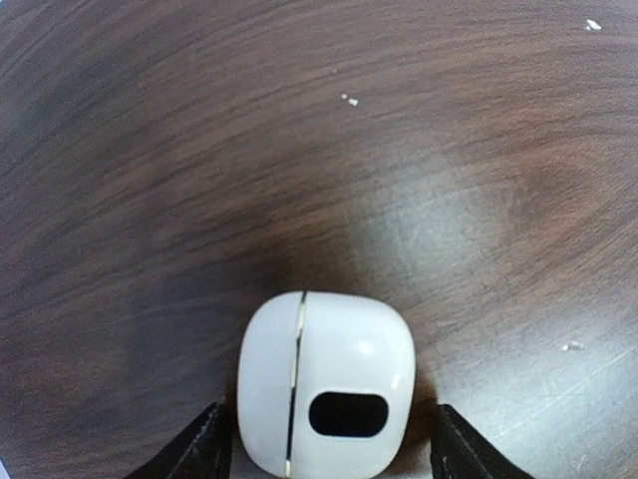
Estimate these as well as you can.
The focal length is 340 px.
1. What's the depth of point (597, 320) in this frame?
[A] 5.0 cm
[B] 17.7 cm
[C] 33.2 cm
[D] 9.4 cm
D
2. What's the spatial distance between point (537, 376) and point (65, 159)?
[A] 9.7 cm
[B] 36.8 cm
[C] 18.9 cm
C
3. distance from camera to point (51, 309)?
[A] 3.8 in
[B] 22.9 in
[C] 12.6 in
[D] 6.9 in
A
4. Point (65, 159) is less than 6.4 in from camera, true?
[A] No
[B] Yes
B
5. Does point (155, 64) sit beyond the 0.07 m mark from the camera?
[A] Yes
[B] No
A
